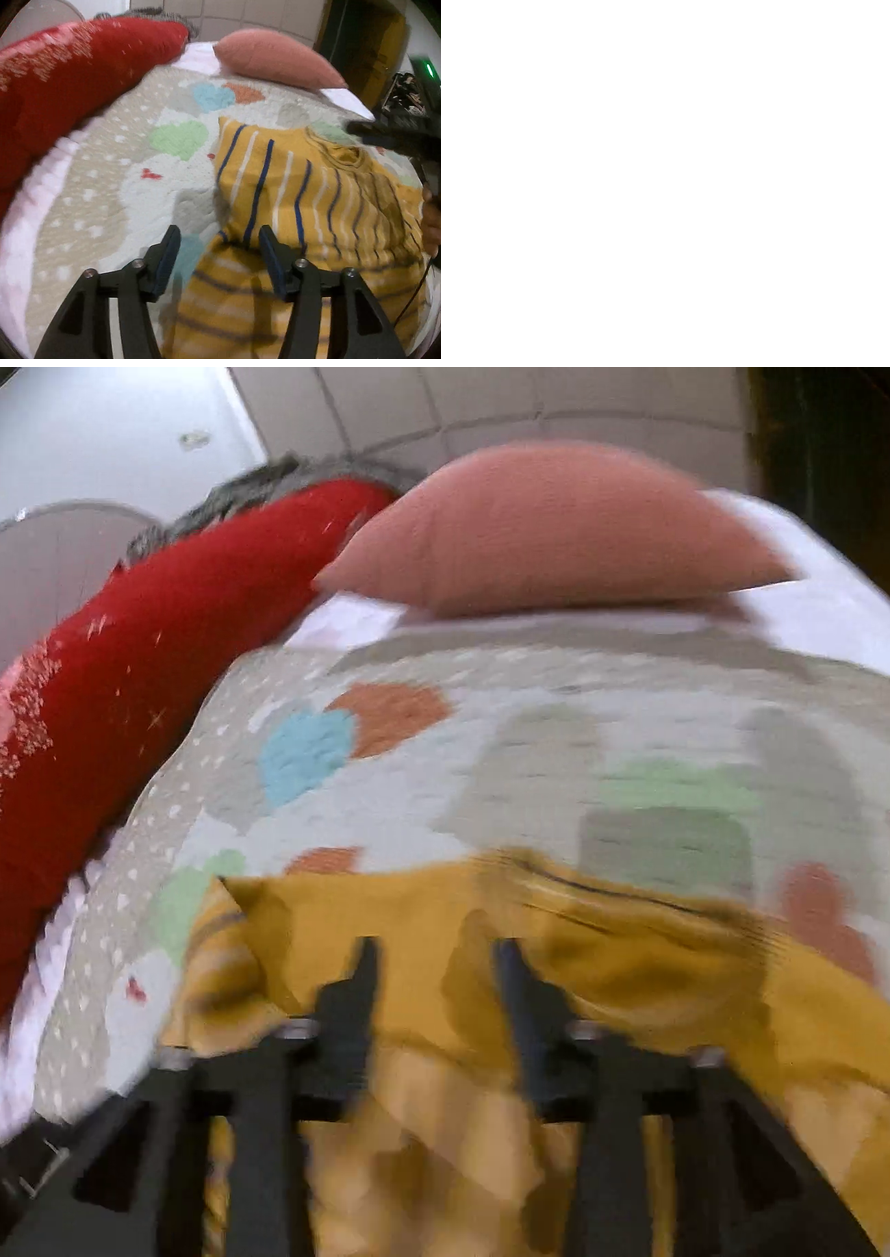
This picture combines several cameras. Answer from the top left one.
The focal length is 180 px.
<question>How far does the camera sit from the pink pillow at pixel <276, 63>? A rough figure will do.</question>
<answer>approx. 39 centimetres</answer>
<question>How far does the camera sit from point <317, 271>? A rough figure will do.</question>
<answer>approx. 6 centimetres</answer>
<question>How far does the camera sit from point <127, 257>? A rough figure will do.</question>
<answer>approx. 13 centimetres</answer>
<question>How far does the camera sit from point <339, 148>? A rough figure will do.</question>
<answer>approx. 26 centimetres</answer>
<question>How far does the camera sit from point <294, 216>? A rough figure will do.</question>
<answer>approx. 14 centimetres</answer>
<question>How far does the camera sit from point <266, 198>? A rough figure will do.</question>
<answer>approx. 15 centimetres</answer>
